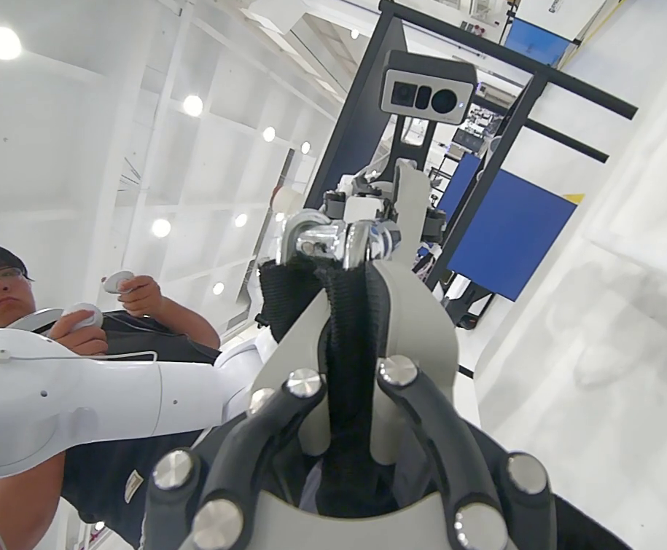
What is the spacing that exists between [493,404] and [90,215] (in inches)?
161.99

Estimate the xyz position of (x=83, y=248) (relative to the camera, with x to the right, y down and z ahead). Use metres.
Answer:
(-2.466, -0.273, 3.658)

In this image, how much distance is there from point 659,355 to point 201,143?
4.728 metres

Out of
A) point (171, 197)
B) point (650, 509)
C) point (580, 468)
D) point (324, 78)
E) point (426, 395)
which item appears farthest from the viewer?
point (324, 78)

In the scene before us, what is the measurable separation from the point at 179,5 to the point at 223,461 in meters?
4.523

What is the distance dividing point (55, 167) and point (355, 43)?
3978mm

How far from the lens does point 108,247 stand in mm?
3869

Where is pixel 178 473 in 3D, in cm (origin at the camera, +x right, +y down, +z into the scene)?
(-3.0, 3.9, 6.9)

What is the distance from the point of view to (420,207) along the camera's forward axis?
0.191 metres

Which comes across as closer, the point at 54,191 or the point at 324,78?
the point at 54,191

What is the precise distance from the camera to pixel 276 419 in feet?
0.254

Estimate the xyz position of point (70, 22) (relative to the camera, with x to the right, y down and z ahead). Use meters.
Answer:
(-2.069, -1.983, 2.805)

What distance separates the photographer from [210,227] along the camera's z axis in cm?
501.6

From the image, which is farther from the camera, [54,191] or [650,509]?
[54,191]

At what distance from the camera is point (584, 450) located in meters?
0.254

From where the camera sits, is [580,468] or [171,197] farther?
[171,197]

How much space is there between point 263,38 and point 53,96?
243.2 centimetres

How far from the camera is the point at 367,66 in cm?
69.0

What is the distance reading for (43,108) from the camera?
2.922 m

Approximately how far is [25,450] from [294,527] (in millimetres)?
429

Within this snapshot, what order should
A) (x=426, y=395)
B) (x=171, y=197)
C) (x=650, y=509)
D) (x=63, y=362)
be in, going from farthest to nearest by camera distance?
(x=171, y=197) > (x=63, y=362) > (x=650, y=509) > (x=426, y=395)

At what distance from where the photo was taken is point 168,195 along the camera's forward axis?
13.927ft

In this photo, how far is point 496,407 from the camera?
1.474 feet
